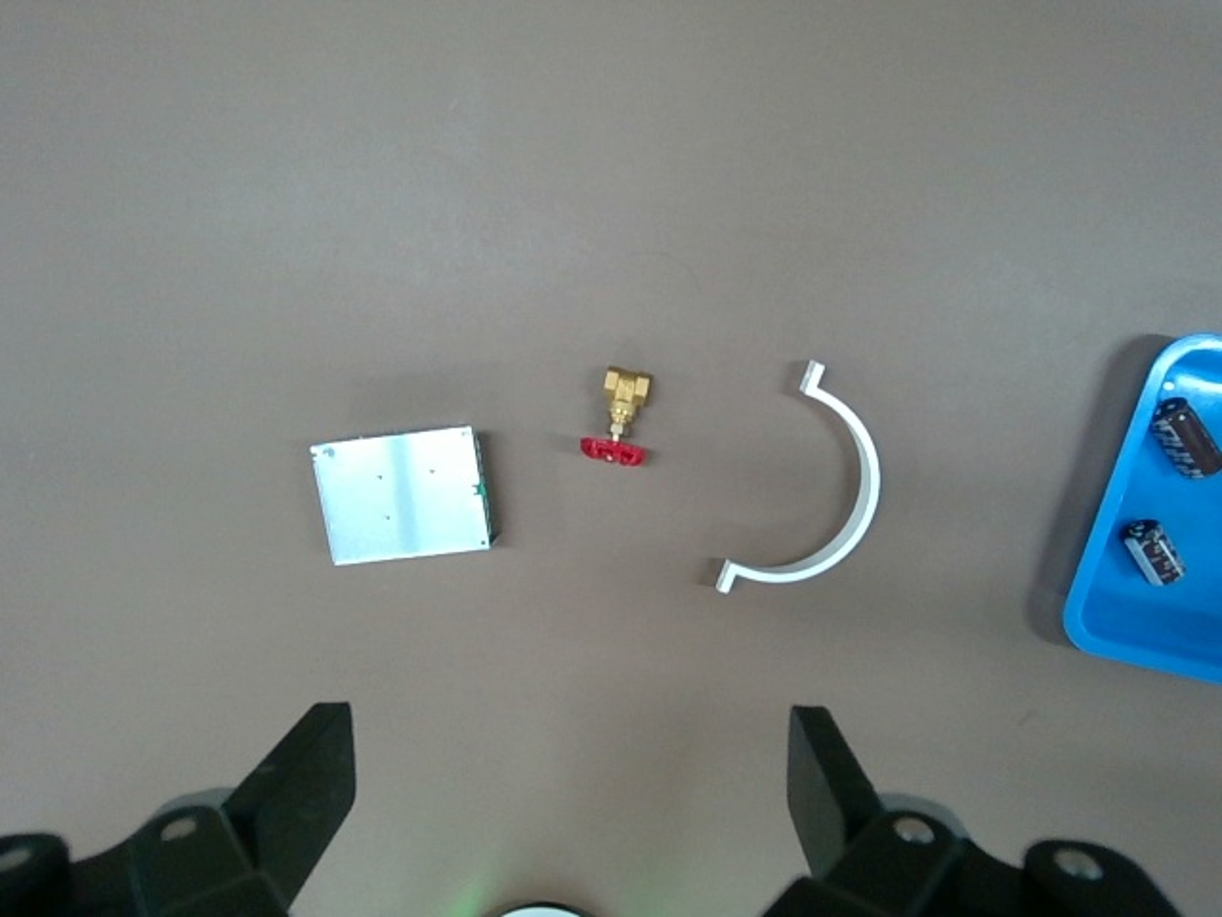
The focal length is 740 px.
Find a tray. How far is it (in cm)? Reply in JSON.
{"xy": [1127, 619], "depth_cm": 61.9}
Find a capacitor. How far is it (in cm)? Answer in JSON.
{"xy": [1142, 535], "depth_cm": 58.1}
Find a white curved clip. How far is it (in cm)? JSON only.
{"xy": [833, 553], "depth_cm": 59.5}
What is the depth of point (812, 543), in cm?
61.7
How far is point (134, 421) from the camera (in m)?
0.613
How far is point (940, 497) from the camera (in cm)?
60.7
